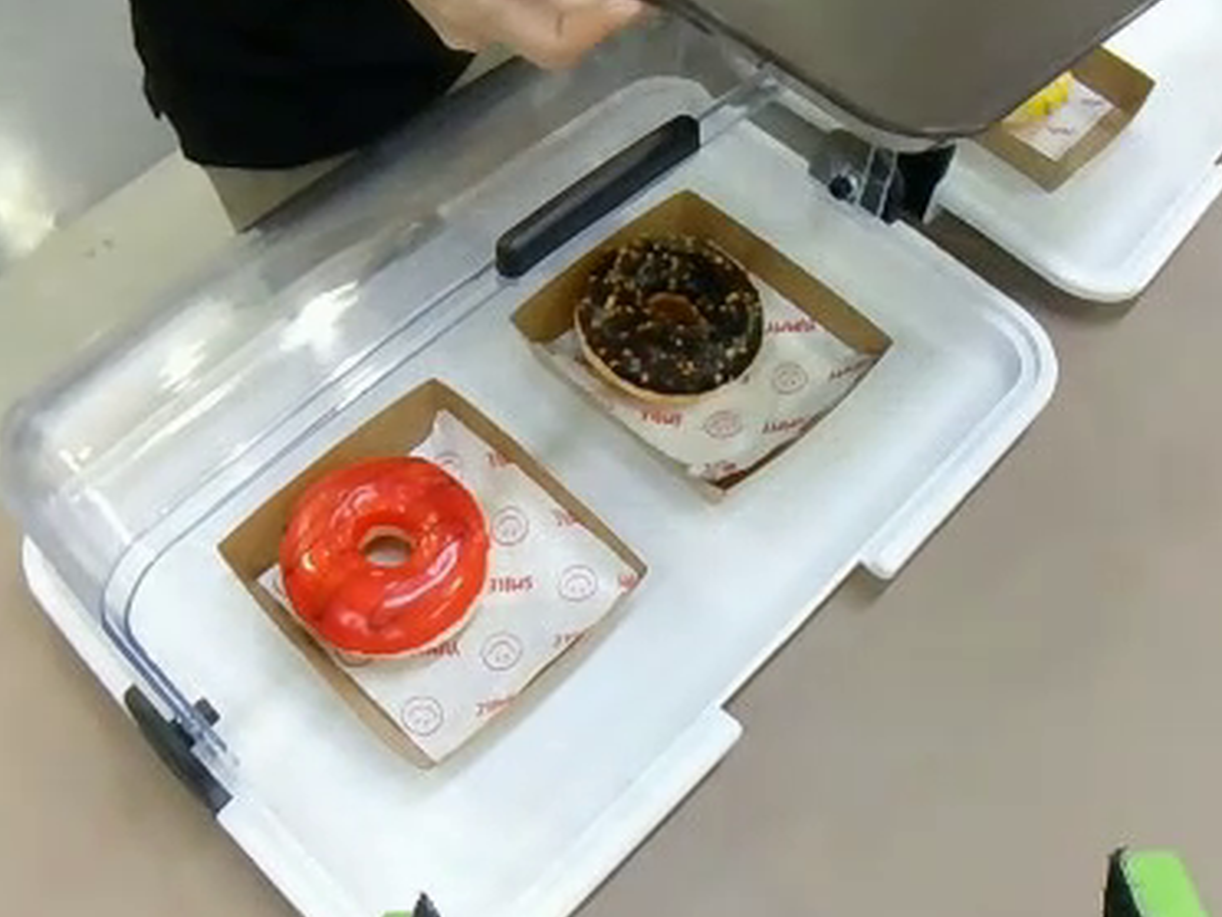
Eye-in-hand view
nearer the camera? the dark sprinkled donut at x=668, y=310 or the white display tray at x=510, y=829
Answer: white display tray
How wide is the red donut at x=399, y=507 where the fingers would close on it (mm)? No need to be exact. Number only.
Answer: 89
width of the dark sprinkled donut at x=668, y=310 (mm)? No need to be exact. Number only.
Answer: 92
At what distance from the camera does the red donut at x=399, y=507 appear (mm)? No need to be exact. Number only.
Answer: 505
